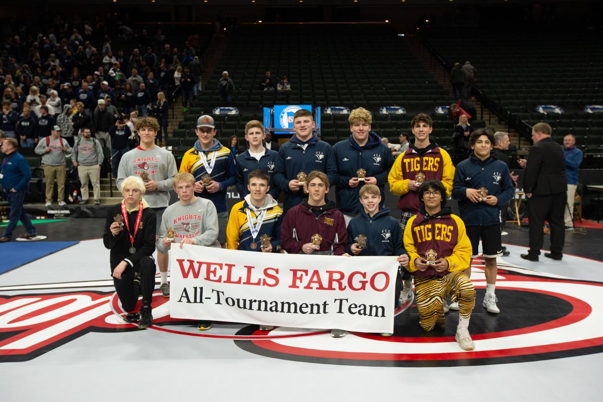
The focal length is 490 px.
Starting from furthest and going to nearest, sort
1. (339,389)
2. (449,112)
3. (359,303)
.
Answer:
1. (449,112)
2. (359,303)
3. (339,389)

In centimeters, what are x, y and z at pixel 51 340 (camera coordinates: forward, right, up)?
(414, -211, -118)

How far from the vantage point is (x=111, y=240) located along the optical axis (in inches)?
179

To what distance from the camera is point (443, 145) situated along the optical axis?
1296cm

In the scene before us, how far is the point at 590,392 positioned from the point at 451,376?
2.87 ft

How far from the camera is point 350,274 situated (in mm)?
4188

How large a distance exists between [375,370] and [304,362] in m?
0.53

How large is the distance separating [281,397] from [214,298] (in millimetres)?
1416

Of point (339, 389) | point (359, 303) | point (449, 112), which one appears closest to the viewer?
point (339, 389)

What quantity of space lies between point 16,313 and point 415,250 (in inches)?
153

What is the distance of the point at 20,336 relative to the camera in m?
4.22

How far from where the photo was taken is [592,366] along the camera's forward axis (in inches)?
142

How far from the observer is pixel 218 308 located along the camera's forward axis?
172 inches

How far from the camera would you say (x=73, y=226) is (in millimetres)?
10000

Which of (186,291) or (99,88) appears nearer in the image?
(186,291)

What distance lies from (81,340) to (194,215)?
1.46 m

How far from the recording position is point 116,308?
4922 mm

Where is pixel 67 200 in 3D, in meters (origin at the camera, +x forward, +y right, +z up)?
(11.59, -5.51, 0.02)

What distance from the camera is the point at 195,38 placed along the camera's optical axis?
20984 mm

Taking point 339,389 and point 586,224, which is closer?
point 339,389

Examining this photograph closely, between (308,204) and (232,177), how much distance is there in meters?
1.22

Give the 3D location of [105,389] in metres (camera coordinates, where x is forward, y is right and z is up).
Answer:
(3.28, -1.31, -1.26)

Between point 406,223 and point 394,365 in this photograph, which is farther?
point 406,223
